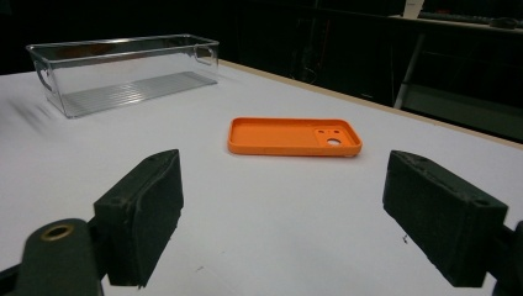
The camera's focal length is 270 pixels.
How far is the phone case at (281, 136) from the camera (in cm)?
32.4
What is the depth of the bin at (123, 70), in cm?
39.5
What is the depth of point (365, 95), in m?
1.802
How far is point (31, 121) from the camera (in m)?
0.326
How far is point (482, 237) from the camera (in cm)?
6.3
